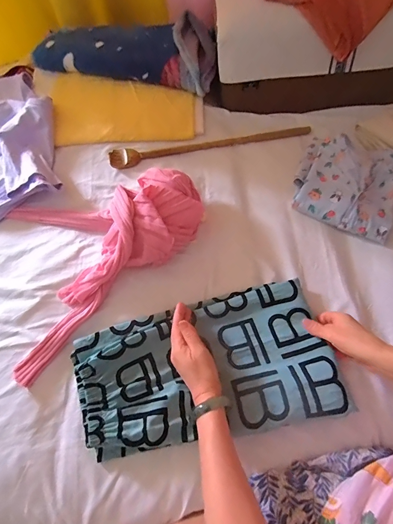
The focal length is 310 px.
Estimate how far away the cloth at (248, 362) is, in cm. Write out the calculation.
Endpoints: (79, 405), (334, 349)
Real span ≈ 41.9 cm
Span in the image = √((334 − 79)² + (405 − 349)²) = 261 px
Depth = focal length × real span ÷ span in the image = 310 × 41.9 ÷ 261 = 49.8 cm
